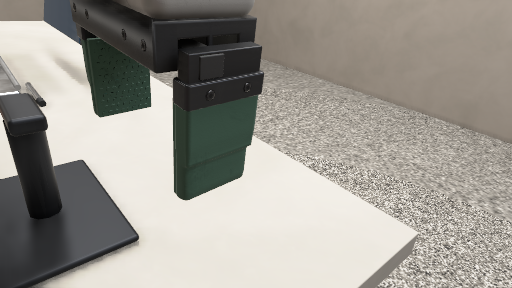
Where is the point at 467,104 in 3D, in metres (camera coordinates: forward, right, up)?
(3.049, 1.959, 0.366)

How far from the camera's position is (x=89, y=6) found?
0.525 feet

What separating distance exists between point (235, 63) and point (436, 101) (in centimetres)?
360.8

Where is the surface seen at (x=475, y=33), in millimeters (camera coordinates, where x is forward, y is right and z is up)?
(2871, 1914, 964)

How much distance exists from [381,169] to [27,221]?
2.148 meters

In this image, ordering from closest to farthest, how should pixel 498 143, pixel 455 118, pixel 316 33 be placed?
pixel 498 143, pixel 455 118, pixel 316 33

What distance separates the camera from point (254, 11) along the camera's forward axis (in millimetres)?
4861

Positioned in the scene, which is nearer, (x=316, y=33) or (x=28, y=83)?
(x=28, y=83)

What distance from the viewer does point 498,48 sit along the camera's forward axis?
277.4cm

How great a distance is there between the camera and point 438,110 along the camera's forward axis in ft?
10.672

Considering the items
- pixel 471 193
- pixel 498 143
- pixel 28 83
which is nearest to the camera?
pixel 28 83

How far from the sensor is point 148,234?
48.5 cm

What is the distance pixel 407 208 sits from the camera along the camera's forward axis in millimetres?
1880

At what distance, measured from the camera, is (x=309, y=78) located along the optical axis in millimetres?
4211

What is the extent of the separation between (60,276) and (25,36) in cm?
159.5

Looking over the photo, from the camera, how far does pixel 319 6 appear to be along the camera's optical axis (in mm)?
3998

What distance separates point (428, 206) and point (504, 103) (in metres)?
1.624

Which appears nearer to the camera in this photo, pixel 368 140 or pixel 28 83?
pixel 28 83

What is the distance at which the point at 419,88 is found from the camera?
3340mm

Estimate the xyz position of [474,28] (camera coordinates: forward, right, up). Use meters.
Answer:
(2.867, 1.904, 1.006)

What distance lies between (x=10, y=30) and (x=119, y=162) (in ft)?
5.001

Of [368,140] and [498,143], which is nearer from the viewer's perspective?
[368,140]

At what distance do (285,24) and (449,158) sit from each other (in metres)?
2.833
